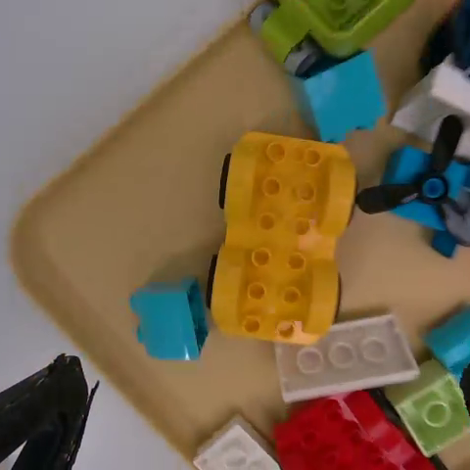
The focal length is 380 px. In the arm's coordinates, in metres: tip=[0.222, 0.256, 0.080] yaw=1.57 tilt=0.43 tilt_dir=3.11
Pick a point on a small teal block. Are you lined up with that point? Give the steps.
Small teal block: at (170, 320)
Going straight down, the gripper lands at: (267, 312)
Offset right in the picture ~ -0.044 m
Offset up in the picture ~ -0.005 m
Picture right, in the arm's axes = (cos(yaw), sin(yaw)) = (cos(1.57), sin(1.57)) = (0.001, 1.000)
Picture up, in the arm's axes = (-sin(yaw), cos(yaw)) = (-1.000, 0.001)
Move = offset right * picture right + offset up * picture up = -0.044 * (0.001, 1.000) + (-0.005) * (-1.000, 0.001) = (0.005, -0.044) m
New position = tip + move = (0.222, 0.256) + (0.005, -0.044) = (0.227, 0.212) m
Length of the move = sqrt(0.005**2 + (-0.044)**2) = 0.044 m
Lined up (within 0.02 m)? 0.044 >= 0.02, so no
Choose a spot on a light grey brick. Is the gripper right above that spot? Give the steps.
Light grey brick: at (348, 358)
Going straight down, the gripper lands at: (267, 312)
Offset right in the picture ~ 0.041 m
Offset up in the picture ~ -0.028 m
Picture right, in the arm's axes = (cos(yaw), sin(yaw)) = (cos(1.57), sin(1.57)) = (0.001, 1.000)
Picture up, in the arm's axes = (-sin(yaw), cos(yaw)) = (-1.000, 0.001)
Move = offset right * picture right + offset up * picture up = 0.041 * (0.001, 1.000) + (-0.028) * (-1.000, 0.001) = (0.028, 0.041) m
New position = tip + move = (0.222, 0.256) + (0.028, 0.041) = (0.250, 0.297) m
Length of the move = sqrt(0.028**2 + 0.041**2) = 0.050 m
Lined up (within 0.02 m)? 0.050 >= 0.02, so no
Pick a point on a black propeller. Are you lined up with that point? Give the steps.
Black propeller: at (433, 186)
Going straight down, the gripper lands at: (267, 312)
Offset right in the picture ~ 0.078 m
Offset up in the picture ~ 0.056 m
Picture right, in the arm's axes = (cos(yaw), sin(yaw)) = (cos(1.57), sin(1.57)) = (0.001, 1.000)
Picture up, in the arm's axes = (-sin(yaw), cos(yaw)) = (-1.000, 0.001)
Move = offset right * picture right + offset up * picture up = 0.078 * (0.001, 1.000) + 0.056 * (-1.000, 0.001) = (-0.056, 0.078) m
New position = tip + move = (0.222, 0.256) + (-0.056, 0.078) = (0.166, 0.334) m
Length of the move = sqrt((-0.056)**2 + 0.078**2) = 0.096 m
Lined up (within 0.02 m)? 0.096 >= 0.02, so no
